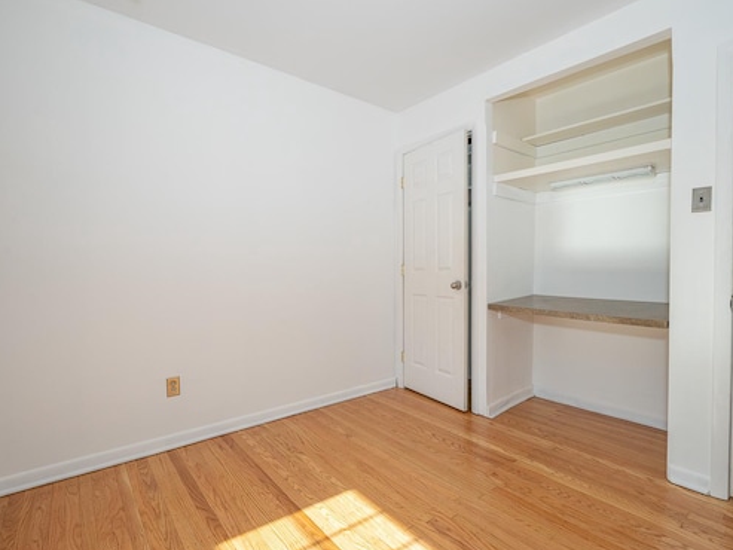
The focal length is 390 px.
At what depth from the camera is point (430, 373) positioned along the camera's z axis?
3230 mm

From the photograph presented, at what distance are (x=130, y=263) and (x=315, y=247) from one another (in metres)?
1.26

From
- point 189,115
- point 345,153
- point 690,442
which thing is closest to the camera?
point 690,442

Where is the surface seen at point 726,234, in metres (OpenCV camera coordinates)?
(1.68, -0.19, 1.80)

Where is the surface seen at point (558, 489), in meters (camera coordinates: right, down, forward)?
(0.97, 1.09, 1.94)

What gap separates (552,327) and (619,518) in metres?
1.67

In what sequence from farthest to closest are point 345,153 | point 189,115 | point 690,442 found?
point 345,153
point 189,115
point 690,442

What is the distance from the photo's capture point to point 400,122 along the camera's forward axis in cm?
355

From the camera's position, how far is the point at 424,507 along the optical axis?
181 cm

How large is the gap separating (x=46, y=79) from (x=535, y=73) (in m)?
2.84

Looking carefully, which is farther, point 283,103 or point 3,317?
point 283,103

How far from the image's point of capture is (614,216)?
283 cm

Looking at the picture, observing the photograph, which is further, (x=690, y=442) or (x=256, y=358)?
(x=256, y=358)

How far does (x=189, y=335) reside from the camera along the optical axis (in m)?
2.47

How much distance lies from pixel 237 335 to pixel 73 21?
1.98m

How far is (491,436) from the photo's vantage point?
254 centimetres

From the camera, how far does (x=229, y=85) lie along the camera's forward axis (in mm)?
2627

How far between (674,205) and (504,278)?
1.20 metres

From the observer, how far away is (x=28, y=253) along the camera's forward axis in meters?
1.98

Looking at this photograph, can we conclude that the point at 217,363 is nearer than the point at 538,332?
Yes

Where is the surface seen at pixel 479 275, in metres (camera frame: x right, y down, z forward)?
(0.85, 0.01, 2.89)

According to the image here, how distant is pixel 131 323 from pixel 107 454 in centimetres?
75

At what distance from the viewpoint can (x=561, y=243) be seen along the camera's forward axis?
314cm
